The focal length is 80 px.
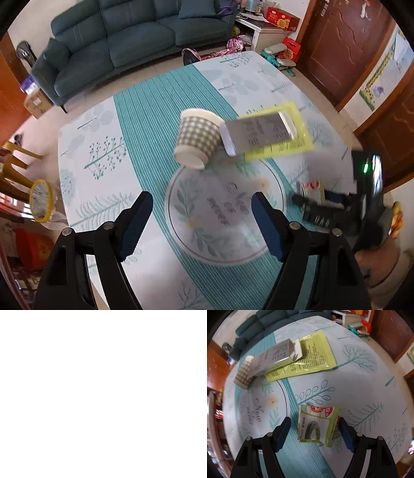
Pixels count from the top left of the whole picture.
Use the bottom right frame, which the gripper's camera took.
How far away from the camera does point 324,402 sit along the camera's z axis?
127mm

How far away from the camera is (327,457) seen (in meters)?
0.10

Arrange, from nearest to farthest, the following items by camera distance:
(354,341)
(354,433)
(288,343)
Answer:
1. (354,433)
2. (288,343)
3. (354,341)

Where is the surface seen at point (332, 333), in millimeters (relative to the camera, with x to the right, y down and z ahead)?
(56, -188, 173)

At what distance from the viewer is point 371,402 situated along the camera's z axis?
11.6 centimetres

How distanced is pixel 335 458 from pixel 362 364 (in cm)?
19.1

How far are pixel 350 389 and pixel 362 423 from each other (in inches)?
2.45

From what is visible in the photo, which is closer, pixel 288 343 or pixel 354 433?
pixel 354 433

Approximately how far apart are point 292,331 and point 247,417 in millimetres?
308

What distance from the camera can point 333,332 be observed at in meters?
0.17

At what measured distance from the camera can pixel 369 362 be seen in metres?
0.14

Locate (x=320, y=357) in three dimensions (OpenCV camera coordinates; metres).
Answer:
(0.014, -0.078, 0.141)

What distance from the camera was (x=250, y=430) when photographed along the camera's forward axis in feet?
0.44

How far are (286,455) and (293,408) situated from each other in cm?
9.1

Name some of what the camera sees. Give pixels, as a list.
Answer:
- small green food wrapper [316,425]

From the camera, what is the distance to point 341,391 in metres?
0.13

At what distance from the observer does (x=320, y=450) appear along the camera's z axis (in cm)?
11.0

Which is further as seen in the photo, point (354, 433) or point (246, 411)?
point (246, 411)
